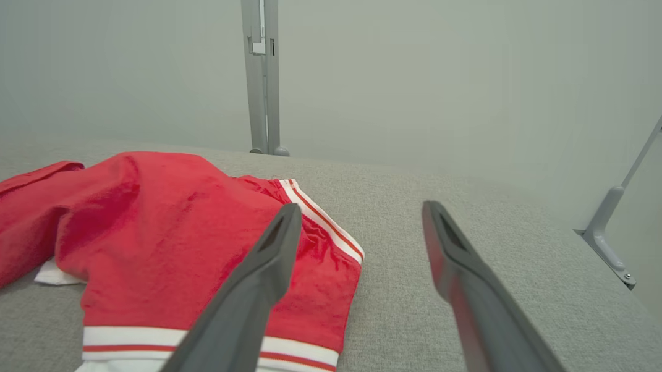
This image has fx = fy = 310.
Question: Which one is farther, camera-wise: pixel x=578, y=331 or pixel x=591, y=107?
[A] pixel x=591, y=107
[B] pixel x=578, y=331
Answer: [A] pixel x=591, y=107

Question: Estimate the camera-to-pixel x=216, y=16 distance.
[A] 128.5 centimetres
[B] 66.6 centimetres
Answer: [B] 66.6 centimetres

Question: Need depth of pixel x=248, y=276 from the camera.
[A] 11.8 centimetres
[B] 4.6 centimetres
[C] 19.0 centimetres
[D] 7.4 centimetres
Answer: [D] 7.4 centimetres

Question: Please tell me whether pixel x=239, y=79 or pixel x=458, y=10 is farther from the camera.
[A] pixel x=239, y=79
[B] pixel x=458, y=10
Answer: [A] pixel x=239, y=79

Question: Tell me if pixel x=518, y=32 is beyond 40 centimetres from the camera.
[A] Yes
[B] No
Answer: [A] Yes

